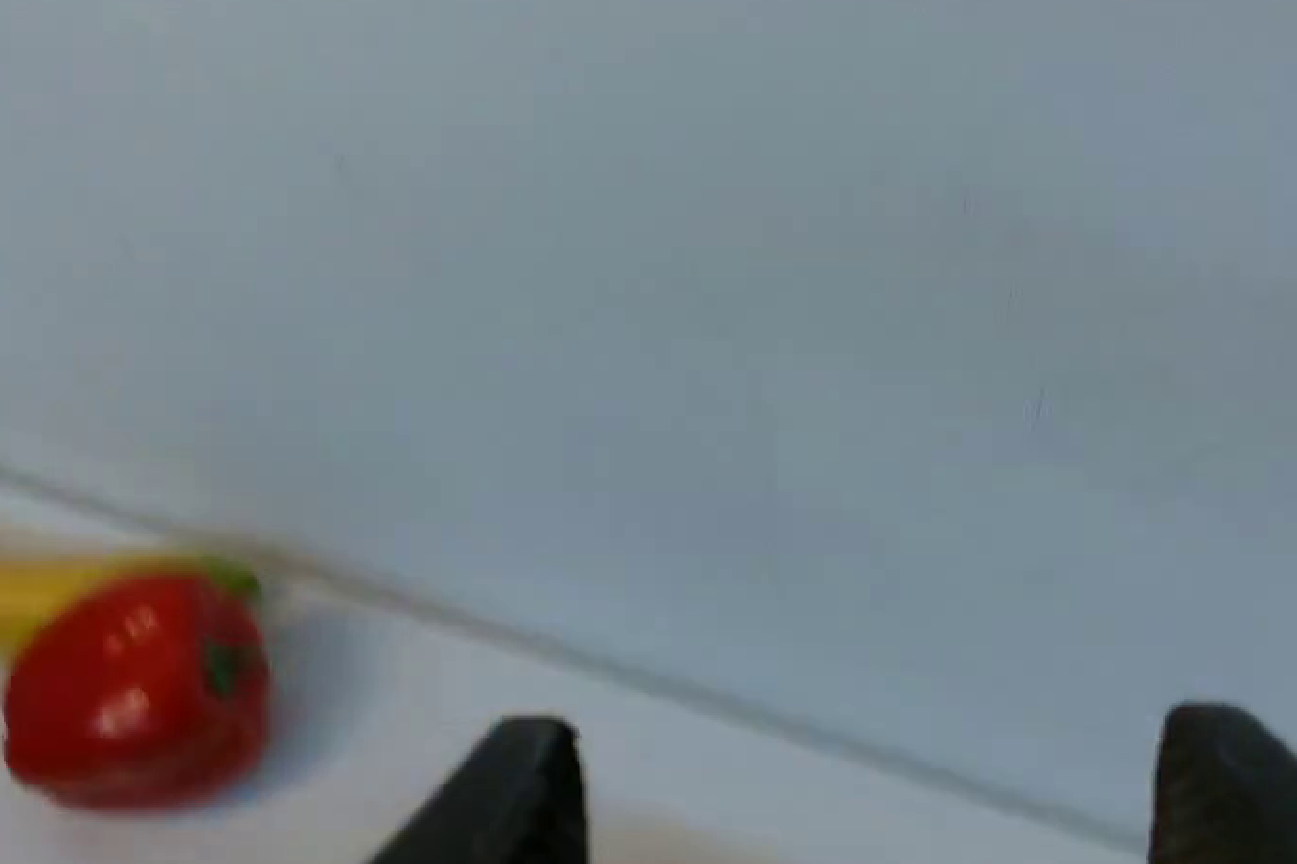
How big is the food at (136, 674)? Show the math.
True size ~ 8.2 cm
Edge pixels: (136, 579), (136, 807)
Size in pixels = 807 - 579 = 228 px
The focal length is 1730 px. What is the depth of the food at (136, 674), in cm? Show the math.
Depth = focal length * true size / size in pixels = 1730 * 8.2 / 228 = 62.2 cm
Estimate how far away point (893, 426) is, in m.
0.528
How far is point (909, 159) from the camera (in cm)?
43.7
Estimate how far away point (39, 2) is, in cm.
52.0
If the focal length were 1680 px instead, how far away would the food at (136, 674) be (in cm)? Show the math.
Depth = focal length * true size / size in pixels = 1680 * 8.2 / 228 = 60.4 cm
